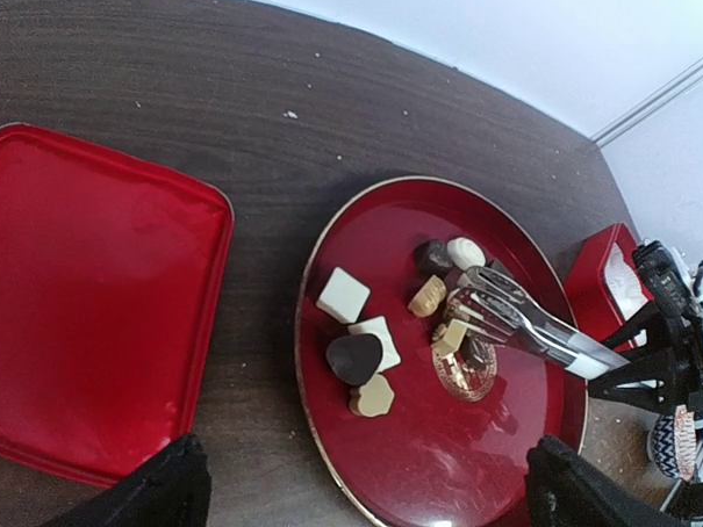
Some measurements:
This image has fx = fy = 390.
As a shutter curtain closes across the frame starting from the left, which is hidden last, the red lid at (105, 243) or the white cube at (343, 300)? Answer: the white cube
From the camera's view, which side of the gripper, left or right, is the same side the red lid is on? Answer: left
